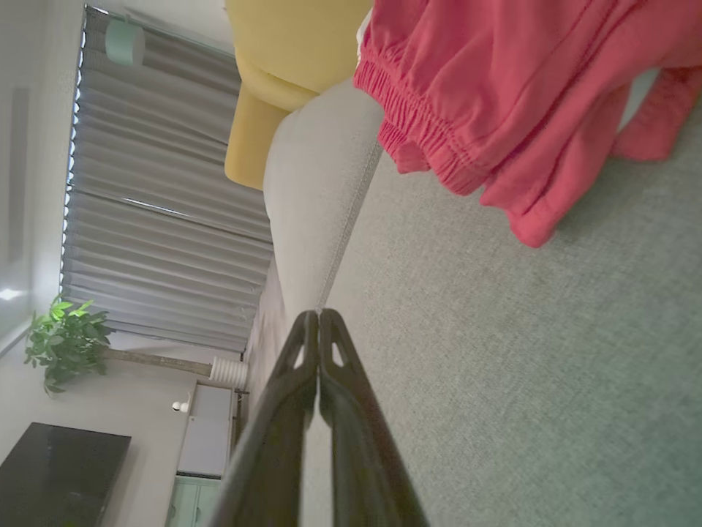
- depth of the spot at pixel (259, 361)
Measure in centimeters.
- Approximately 295.8 cm.
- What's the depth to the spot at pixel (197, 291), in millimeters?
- Around 3831 mm.
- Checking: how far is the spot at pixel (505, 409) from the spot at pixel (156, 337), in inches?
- It's about 174.6 in.
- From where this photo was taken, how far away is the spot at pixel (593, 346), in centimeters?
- I'd say 13.3 cm.
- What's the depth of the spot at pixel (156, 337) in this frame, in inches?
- Its depth is about 152.5 in.
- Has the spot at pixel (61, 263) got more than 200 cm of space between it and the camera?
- Yes.
